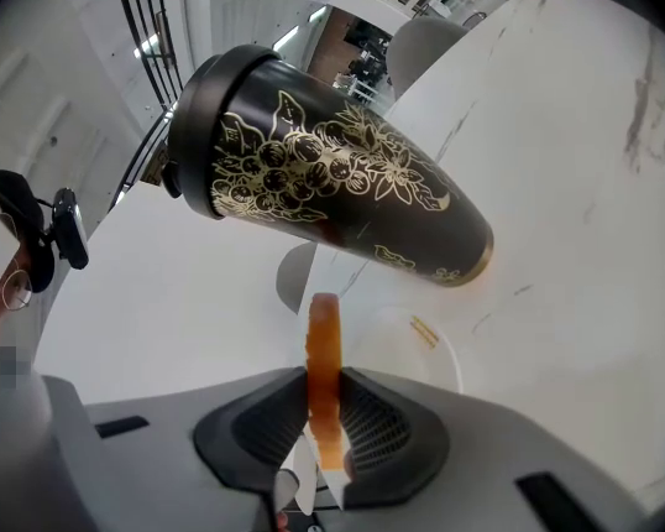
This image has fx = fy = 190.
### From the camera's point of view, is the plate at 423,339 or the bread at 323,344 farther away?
The plate

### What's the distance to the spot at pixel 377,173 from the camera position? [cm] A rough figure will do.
Approximately 7 centimetres

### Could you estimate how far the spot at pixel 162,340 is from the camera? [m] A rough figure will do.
Approximately 0.90 metres

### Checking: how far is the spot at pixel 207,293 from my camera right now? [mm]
Approximately 1066 millimetres

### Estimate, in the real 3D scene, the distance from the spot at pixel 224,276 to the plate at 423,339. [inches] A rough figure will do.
Approximately 50 inches

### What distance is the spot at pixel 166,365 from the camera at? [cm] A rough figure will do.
Approximately 88 centimetres

